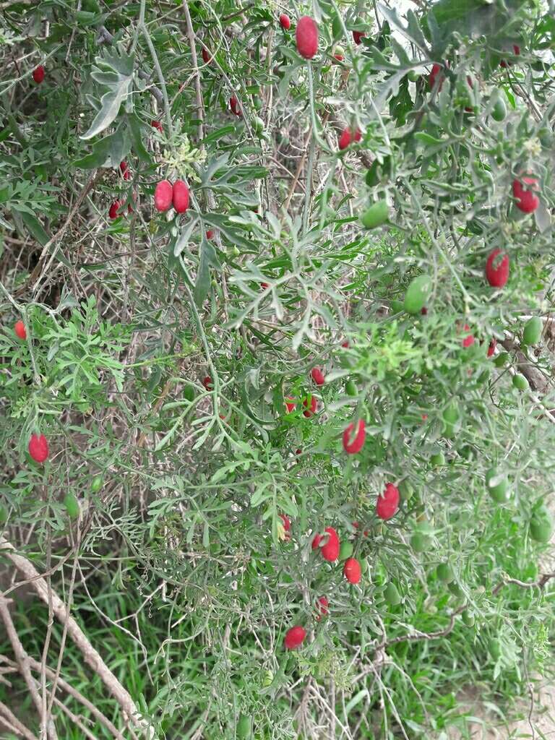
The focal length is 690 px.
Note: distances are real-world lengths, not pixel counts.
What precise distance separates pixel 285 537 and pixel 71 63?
2.40 feet

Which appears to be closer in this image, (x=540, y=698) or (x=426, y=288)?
(x=426, y=288)

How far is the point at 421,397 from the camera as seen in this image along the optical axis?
713mm

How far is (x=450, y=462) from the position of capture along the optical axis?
0.82m

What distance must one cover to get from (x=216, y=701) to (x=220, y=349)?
22.1 inches

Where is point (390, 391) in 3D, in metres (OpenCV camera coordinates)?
(0.11, 0.02, 0.65)

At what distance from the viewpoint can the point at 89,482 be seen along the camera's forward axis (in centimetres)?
103

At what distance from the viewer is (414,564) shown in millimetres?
929

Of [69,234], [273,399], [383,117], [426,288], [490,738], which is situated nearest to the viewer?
[426,288]

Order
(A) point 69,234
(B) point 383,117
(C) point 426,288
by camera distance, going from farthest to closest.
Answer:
(A) point 69,234, (B) point 383,117, (C) point 426,288

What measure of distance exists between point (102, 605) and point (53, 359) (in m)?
1.39

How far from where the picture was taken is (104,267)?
1.18 m

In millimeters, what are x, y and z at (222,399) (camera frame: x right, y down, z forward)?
(-73, 40, 918)

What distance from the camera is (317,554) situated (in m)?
0.89

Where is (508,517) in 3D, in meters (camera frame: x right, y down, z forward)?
(0.73, 0.47, 2.18)

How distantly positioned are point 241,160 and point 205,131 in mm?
85

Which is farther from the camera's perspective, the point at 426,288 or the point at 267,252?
the point at 267,252

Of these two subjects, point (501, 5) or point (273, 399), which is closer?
point (501, 5)

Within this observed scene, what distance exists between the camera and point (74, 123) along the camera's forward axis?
115cm

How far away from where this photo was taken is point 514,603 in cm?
217

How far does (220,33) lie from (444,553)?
0.81 metres

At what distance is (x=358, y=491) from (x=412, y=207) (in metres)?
0.35

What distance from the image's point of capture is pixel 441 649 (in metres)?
2.13
